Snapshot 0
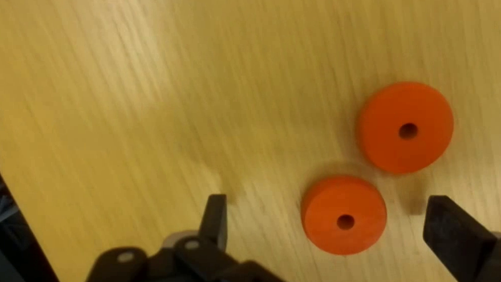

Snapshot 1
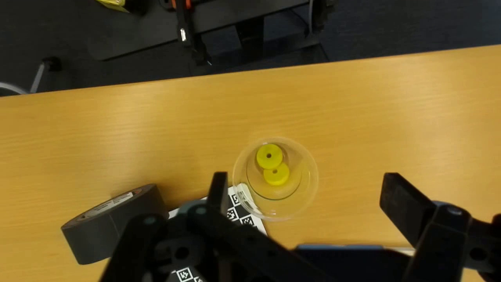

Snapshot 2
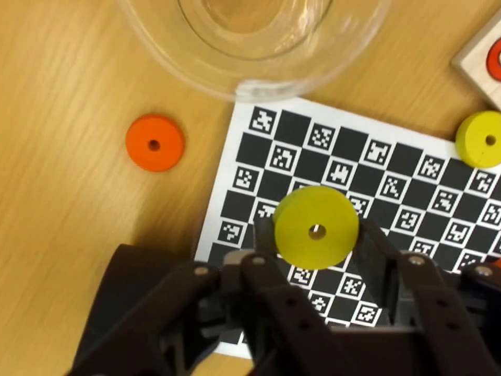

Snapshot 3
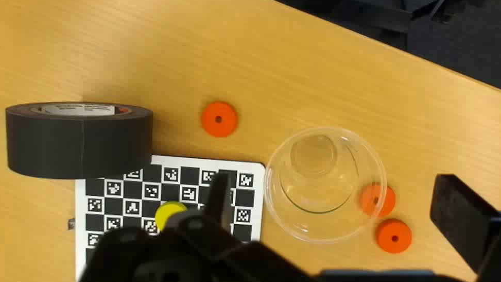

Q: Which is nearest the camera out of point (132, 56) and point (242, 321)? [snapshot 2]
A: Closer: point (242, 321)
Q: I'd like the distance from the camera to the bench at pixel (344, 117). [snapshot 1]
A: It's roughly 412 millimetres from the lens.
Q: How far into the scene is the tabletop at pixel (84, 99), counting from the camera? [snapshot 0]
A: Close to 160 millimetres.
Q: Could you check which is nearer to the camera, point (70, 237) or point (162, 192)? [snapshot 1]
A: Closer: point (70, 237)
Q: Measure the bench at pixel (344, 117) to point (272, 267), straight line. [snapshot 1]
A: I'd say 364 millimetres.
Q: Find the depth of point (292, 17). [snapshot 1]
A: Approximately 1349 millimetres.
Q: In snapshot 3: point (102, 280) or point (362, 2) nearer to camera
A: Point (102, 280) is the nearer one.
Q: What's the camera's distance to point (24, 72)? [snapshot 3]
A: That's 414 millimetres.
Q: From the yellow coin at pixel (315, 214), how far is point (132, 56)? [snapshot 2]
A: Roughly 152 millimetres.
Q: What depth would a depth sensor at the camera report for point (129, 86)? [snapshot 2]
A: Point (129, 86) sits about 239 millimetres away.
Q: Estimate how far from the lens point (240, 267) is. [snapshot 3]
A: Its depth is about 89 millimetres.
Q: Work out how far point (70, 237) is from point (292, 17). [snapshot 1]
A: It comes to 1307 millimetres.
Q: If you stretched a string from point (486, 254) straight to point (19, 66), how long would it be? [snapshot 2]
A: ~344 millimetres
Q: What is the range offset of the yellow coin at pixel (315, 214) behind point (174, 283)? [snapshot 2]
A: That's about 52 millimetres.
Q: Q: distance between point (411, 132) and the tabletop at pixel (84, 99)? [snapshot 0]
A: 136 millimetres or so.
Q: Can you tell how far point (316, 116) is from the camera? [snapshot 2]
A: Maybe 245 millimetres.
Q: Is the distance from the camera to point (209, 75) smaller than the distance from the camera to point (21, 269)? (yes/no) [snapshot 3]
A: Yes
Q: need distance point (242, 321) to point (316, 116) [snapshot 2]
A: I'd say 159 millimetres.
